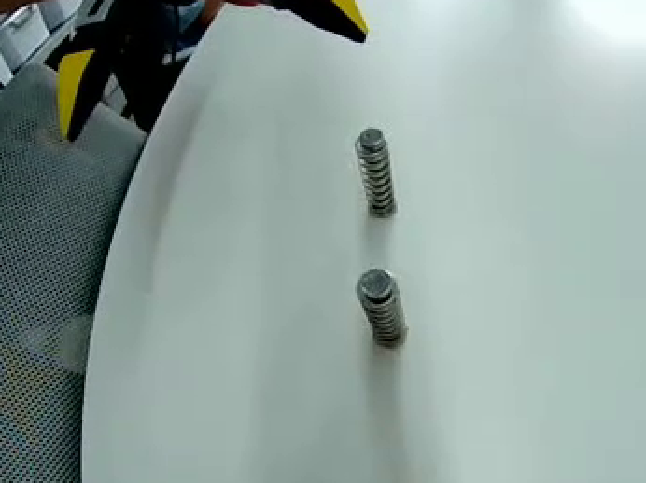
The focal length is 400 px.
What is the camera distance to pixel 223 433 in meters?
0.182

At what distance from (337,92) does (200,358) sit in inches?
8.68

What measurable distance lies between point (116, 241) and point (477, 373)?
0.265 metres

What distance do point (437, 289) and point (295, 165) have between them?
0.130 metres

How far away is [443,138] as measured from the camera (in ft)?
0.829

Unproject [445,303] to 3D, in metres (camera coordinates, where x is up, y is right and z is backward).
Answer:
(-0.030, 0.062, -0.191)

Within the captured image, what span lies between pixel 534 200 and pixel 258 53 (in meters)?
0.305

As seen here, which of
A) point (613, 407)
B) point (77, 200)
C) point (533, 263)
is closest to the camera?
point (613, 407)

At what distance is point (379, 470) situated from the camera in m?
0.155

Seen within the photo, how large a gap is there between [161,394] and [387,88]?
26.4 centimetres

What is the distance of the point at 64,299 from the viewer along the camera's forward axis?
0.259 meters

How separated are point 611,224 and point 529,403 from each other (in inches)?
4.93

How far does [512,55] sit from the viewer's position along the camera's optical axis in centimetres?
29.8

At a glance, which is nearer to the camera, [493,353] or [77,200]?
[493,353]

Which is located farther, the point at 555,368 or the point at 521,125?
the point at 521,125

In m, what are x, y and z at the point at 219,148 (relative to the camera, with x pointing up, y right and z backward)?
(0.075, -0.082, -0.299)

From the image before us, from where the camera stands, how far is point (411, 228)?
21.9cm

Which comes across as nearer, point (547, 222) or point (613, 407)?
point (613, 407)

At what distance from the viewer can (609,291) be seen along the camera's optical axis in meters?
0.173

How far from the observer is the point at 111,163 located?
0.319 metres

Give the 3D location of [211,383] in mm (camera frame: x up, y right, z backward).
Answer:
(-73, -62, -198)

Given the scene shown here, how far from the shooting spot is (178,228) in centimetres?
26.4

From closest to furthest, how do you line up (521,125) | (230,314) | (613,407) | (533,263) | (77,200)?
1. (613,407)
2. (533,263)
3. (230,314)
4. (521,125)
5. (77,200)
